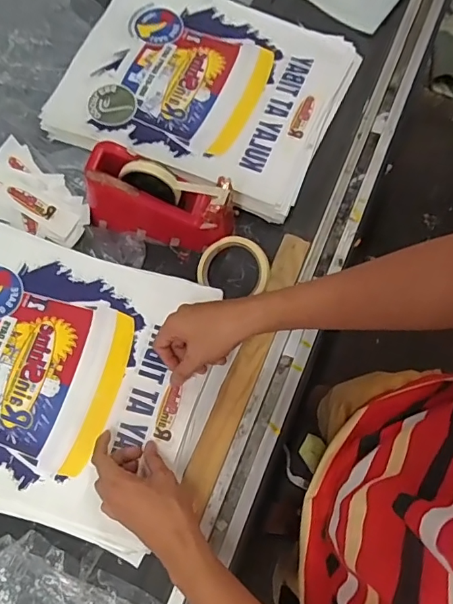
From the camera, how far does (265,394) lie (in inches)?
24.28

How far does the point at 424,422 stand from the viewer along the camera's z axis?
47.6 centimetres

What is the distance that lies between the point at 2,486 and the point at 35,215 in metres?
0.374

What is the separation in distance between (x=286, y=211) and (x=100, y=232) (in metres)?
0.265

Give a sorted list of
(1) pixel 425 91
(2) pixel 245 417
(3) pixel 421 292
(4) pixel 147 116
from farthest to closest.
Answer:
(1) pixel 425 91
(4) pixel 147 116
(2) pixel 245 417
(3) pixel 421 292

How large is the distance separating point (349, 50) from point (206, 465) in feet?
2.199

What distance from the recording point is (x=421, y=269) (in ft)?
1.511

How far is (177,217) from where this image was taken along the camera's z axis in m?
0.658

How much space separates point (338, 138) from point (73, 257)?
1.382 feet

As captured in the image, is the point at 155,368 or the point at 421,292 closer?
the point at 421,292

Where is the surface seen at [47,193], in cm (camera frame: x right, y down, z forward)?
(-26.4, -15.2, 70.3)

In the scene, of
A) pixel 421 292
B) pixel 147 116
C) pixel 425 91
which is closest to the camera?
pixel 421 292

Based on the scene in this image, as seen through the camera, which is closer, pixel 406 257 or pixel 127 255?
pixel 406 257

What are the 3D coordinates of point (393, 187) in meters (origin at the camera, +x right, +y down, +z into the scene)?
(0.513, -0.346, 1.660)

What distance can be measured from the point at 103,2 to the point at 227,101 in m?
0.308

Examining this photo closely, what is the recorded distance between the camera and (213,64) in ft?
2.685

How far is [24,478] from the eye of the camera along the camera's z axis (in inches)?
21.03

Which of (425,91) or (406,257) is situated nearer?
(406,257)

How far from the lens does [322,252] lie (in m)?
0.712

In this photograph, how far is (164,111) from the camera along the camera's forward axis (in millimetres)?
775

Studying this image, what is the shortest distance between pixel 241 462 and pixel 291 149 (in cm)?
45.1

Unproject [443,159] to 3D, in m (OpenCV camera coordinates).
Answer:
(0.677, -0.436, 1.705)

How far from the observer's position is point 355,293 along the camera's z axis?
1.591 feet
